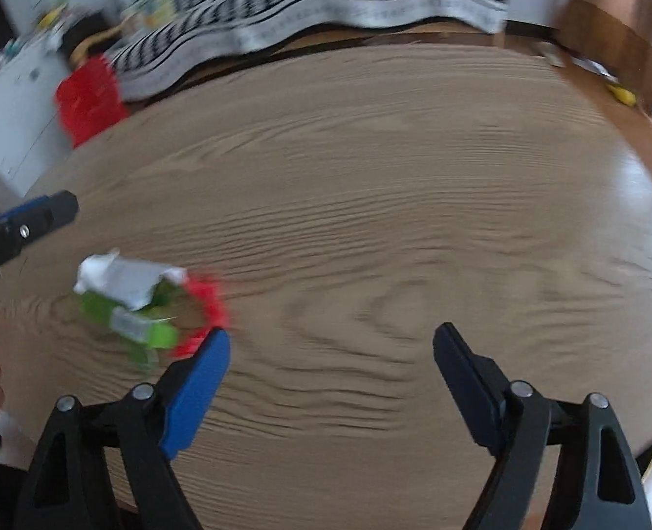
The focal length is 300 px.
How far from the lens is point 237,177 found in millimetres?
259

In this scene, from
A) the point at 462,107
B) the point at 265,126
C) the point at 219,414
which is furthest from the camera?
the point at 265,126

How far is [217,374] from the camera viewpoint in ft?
0.326

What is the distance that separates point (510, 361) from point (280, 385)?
138 millimetres

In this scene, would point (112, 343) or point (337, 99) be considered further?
point (337, 99)

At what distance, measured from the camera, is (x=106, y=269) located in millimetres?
209

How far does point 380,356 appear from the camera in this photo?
16.6 cm

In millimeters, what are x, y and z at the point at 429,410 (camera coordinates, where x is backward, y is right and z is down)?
(-146, 57, 82)

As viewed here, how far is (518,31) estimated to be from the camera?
117.5 cm

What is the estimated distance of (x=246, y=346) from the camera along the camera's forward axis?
0.184 m

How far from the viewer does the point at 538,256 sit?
0.560ft

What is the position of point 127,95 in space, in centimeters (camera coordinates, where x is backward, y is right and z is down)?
(-80.5, -75.4, -62.2)

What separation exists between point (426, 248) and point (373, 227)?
1.56 inches

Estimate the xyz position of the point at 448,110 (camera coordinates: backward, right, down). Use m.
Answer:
(-0.253, 0.122, -0.154)

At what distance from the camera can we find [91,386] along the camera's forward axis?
0.613 ft

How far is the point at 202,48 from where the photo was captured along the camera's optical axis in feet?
2.385

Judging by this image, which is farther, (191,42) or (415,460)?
(191,42)

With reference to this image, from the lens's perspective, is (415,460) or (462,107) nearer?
(415,460)

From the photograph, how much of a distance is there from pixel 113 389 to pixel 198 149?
0.259m

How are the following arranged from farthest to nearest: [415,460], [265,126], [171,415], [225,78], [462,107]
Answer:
[225,78]
[265,126]
[462,107]
[415,460]
[171,415]

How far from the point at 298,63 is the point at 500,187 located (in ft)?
1.061

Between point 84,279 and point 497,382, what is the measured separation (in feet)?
0.929

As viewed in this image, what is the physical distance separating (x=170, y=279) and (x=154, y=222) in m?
0.106
